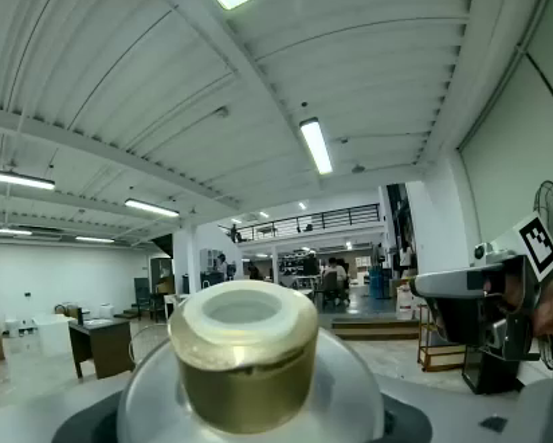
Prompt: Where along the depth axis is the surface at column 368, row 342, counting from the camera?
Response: 267.8 cm.

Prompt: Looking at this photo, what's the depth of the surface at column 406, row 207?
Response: 621.1 cm.

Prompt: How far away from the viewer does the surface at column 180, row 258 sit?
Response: 548.3 cm.

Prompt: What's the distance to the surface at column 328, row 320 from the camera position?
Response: 360.6 cm.

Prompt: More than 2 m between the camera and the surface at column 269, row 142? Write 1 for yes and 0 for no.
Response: 1

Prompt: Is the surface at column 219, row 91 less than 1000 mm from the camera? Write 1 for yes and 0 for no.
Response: 0

